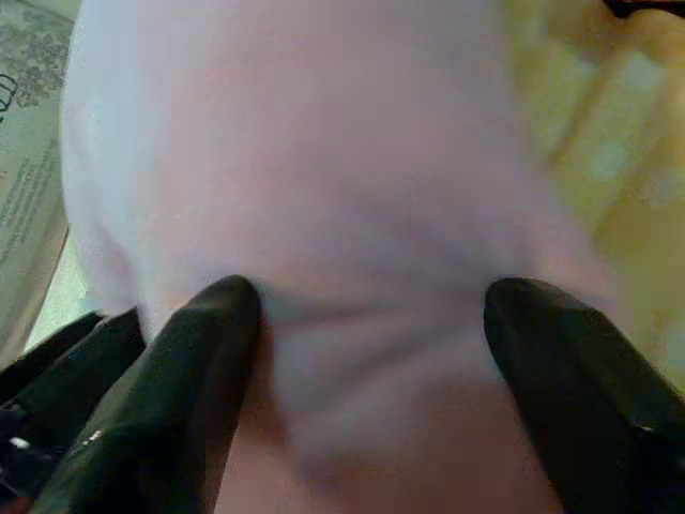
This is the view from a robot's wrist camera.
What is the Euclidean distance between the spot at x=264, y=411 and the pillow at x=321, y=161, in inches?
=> ~2.2 inches
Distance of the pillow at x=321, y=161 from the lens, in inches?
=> ~3.8 inches
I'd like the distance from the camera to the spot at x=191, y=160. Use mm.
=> ~105 millimetres
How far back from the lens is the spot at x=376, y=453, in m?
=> ~0.091 metres
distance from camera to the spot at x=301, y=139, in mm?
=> ~97 millimetres
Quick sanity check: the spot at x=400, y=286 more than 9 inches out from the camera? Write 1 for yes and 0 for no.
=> 0
